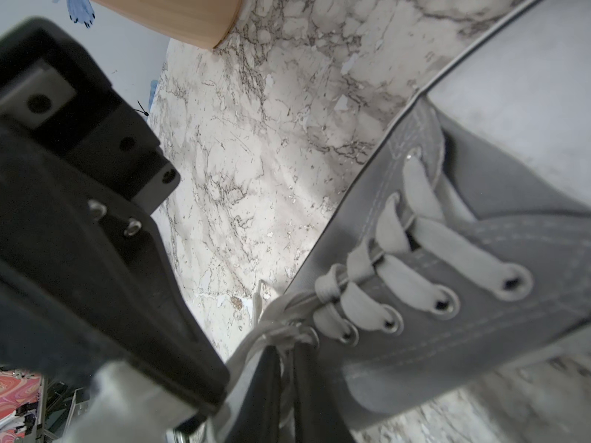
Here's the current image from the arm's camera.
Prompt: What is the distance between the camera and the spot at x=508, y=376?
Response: Measured from the camera, the spot at x=508, y=376 is 9.7 cm away.

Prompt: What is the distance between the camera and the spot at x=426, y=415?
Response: Measured from the camera, the spot at x=426, y=415 is 11.3 cm away.

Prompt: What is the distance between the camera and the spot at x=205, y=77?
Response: Measured from the camera, the spot at x=205, y=77 is 31.1 cm away.

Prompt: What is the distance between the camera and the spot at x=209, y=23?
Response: Measured from the camera, the spot at x=209, y=23 is 25.8 cm away.

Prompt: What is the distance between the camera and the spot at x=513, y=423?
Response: Measured from the camera, the spot at x=513, y=423 is 9.5 cm away.

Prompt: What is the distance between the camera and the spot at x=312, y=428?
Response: Measured from the camera, the spot at x=312, y=428 is 6.1 cm away.

